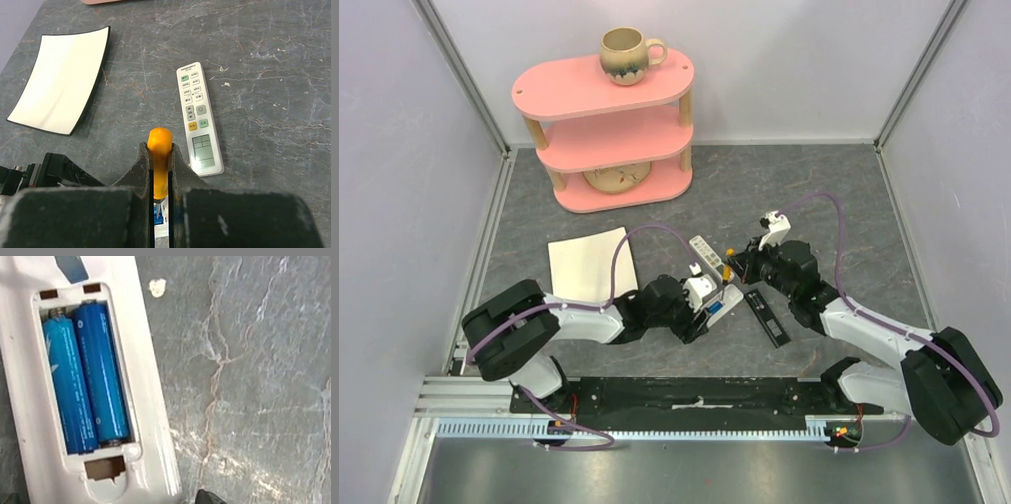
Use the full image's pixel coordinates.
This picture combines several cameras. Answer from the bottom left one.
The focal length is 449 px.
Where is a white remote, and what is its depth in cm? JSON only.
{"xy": [146, 422], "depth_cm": 14.2}
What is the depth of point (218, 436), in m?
0.164
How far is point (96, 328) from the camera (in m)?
0.140
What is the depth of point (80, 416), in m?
0.138
